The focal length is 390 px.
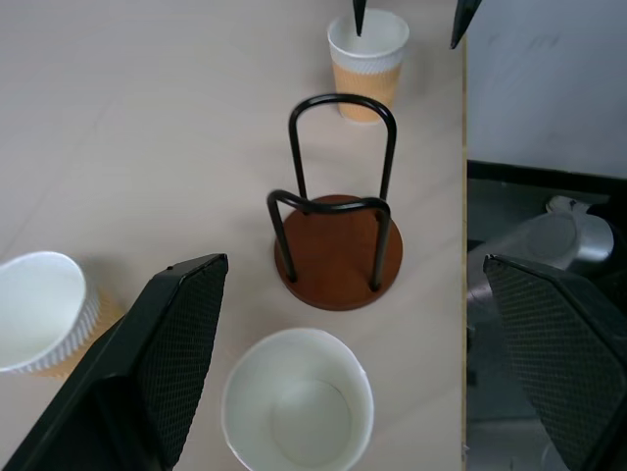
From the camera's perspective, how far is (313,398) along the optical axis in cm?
25.8

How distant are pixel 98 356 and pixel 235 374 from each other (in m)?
0.146

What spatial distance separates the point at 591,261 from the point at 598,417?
1.396 ft

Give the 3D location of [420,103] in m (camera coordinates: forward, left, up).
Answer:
(0.402, -0.112, 0.140)

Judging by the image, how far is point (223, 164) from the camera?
1.249ft

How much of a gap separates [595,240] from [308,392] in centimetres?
35.5

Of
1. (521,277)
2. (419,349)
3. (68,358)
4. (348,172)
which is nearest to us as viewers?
(521,277)

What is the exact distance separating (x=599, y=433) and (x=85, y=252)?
0.375 metres

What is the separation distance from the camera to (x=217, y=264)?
0.095 meters

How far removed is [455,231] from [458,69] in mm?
207

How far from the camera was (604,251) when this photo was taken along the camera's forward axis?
40.2 cm

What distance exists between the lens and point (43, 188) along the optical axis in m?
0.384

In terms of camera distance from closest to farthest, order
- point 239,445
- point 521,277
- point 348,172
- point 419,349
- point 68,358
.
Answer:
point 521,277
point 239,445
point 68,358
point 419,349
point 348,172

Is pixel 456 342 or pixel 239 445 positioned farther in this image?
pixel 456 342

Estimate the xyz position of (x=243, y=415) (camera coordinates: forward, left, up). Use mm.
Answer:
(208, 38, -96)

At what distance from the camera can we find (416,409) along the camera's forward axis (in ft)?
0.868

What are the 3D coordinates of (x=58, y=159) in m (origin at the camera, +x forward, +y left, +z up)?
(0.404, 0.269, 0.083)

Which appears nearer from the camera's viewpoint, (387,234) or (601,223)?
(387,234)

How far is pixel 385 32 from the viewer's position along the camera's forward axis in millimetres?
362

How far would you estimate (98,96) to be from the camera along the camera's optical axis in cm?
45.1

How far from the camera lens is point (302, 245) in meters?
0.320

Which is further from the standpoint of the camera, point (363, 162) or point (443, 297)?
point (363, 162)

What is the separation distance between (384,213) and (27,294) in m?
0.229
